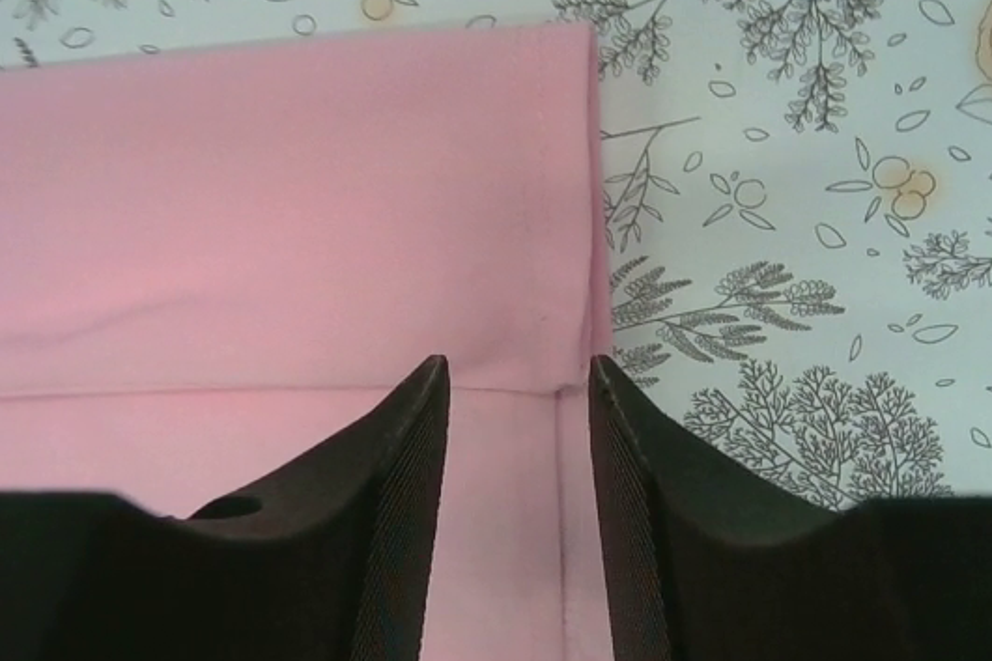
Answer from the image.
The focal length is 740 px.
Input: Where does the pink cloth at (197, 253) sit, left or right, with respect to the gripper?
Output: left
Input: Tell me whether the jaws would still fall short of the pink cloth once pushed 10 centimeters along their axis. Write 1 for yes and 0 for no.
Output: 0
